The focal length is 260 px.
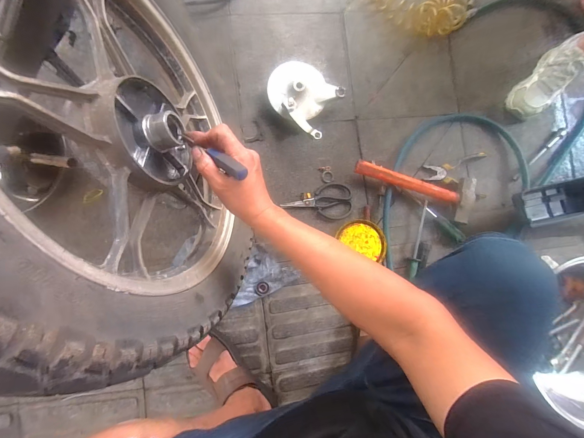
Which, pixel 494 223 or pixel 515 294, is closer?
pixel 515 294

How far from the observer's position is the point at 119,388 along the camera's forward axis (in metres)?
0.612

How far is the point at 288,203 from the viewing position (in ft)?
2.141

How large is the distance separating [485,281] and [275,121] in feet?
1.836

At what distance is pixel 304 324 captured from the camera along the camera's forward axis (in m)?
0.643

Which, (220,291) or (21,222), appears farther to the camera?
(220,291)

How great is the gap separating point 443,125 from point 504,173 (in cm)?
21.5

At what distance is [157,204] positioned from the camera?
0.654 m

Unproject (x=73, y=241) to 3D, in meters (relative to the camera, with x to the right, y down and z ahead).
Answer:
(-0.538, 0.056, 0.650)

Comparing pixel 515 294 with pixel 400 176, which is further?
pixel 400 176

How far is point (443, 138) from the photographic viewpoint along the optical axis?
2.410ft

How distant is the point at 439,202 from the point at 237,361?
0.626 metres

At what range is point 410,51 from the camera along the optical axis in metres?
0.716

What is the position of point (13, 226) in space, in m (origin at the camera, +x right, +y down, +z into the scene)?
(-0.192, 0.005, 0.182)

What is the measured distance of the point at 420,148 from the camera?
28.40 inches

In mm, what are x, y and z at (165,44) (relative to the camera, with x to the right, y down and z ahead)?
(-211, -292, 442)

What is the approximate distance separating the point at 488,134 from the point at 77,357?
947 millimetres

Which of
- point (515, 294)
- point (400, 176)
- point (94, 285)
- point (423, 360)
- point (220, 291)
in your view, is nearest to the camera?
point (94, 285)

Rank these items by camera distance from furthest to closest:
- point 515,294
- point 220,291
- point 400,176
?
point 400,176 → point 220,291 → point 515,294

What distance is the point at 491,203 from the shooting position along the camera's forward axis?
0.727 m

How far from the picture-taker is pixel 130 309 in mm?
254

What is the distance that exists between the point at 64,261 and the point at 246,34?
2.292ft

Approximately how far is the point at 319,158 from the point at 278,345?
472mm
